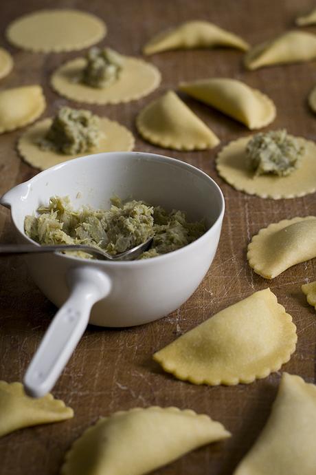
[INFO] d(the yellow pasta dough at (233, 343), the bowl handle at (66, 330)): 11 cm.
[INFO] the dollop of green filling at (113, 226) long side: 12 cm.
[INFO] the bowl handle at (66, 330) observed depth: 50 cm.
